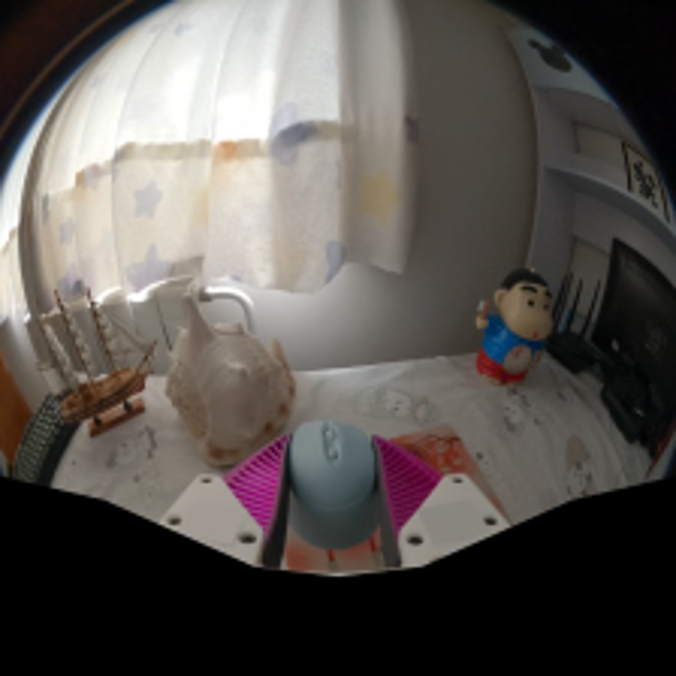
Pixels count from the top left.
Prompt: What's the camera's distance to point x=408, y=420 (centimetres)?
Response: It's roughly 36.8 centimetres from the lens.

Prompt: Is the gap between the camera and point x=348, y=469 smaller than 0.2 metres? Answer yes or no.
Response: Yes.

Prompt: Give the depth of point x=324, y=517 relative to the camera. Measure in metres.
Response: The camera is 0.106 metres from point x=324, y=517.

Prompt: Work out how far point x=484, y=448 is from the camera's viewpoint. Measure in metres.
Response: Maybe 0.318 metres.

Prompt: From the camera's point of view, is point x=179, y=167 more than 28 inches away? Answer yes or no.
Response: No.

